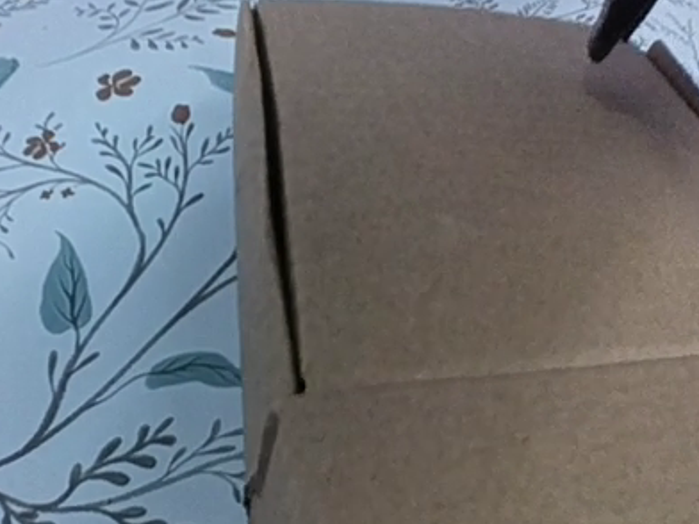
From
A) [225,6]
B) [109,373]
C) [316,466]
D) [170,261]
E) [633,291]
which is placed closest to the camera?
[316,466]

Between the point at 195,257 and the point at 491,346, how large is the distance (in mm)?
105

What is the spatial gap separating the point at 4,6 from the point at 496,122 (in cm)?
22.7

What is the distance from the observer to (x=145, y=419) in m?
0.131

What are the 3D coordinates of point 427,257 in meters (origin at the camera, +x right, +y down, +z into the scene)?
(0.010, -0.001, 0.081)

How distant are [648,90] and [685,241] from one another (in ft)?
0.170

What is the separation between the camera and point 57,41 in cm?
20.7

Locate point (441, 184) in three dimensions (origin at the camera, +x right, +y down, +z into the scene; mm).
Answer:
(14, -12, 92)

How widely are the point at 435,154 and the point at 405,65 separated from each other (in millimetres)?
27

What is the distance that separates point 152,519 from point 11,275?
0.257ft

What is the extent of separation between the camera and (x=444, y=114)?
104 millimetres

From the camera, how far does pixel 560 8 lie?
0.271m

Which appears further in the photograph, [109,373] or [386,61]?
[109,373]

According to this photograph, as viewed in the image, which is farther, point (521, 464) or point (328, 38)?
point (328, 38)

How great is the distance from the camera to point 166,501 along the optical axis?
12.2cm

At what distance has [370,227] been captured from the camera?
8.4 cm

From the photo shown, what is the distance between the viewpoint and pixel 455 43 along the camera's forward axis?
12.2 centimetres

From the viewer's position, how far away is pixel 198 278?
0.155 metres

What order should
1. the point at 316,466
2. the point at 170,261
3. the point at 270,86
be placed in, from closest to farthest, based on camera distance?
the point at 316,466, the point at 270,86, the point at 170,261

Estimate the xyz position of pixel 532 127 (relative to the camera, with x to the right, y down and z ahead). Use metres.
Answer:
(0.033, -0.024, 0.105)

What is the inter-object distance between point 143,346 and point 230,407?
0.027 metres

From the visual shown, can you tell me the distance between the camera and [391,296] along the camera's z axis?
0.076 metres

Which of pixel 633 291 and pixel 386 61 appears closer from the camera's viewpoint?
pixel 633 291
